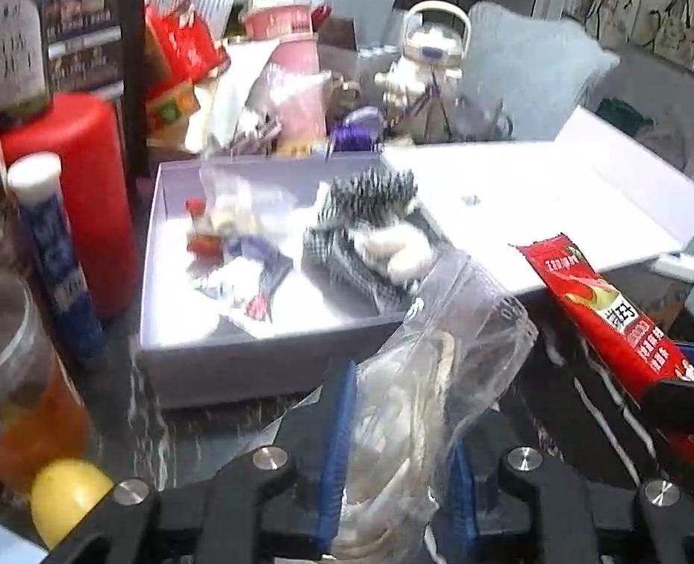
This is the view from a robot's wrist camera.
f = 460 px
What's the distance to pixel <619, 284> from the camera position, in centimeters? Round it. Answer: 36
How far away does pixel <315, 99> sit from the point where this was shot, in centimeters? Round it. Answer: 45
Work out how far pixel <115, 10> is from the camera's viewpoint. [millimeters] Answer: 300
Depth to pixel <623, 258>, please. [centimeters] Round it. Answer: 33
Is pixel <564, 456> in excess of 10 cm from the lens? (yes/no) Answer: Yes
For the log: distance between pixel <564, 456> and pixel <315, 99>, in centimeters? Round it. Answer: 40
